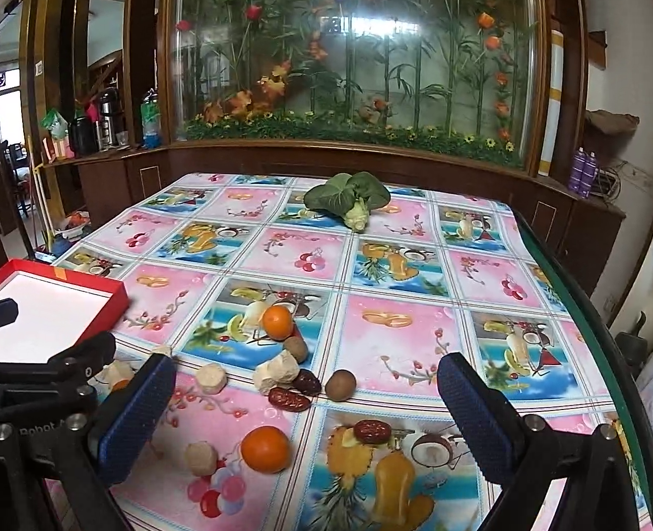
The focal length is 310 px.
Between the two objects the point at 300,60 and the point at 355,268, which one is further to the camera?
the point at 300,60

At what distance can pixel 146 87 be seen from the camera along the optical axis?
127.6cm

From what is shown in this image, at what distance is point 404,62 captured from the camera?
3.673 feet

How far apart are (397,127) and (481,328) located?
1175 millimetres

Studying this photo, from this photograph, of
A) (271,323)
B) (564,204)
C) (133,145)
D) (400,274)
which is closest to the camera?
(271,323)

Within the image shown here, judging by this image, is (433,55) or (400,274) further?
(433,55)

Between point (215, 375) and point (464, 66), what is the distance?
1481mm

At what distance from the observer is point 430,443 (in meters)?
0.199

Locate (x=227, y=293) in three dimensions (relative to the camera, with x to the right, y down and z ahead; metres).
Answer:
(-0.113, 0.032, 0.341)

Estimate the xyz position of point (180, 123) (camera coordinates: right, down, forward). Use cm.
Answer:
(-74.0, -73.4, 134.9)

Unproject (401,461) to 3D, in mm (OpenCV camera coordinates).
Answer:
(57, 140, 187)

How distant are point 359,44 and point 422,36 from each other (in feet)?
0.943

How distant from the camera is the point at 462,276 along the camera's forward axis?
15.82 inches

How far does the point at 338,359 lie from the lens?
0.889ft

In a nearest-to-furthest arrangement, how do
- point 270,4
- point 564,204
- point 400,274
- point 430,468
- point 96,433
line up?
point 96,433
point 430,468
point 400,274
point 270,4
point 564,204

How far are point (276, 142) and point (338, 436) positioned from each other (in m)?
1.280

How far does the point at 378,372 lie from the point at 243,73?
1423 millimetres

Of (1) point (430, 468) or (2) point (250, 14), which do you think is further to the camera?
(2) point (250, 14)

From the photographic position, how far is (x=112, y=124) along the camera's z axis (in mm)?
1392

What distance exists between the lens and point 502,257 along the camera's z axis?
0.456m

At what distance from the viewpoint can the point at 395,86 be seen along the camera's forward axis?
1186 millimetres

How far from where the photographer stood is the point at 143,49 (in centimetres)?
115.2

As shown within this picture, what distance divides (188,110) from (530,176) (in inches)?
66.97
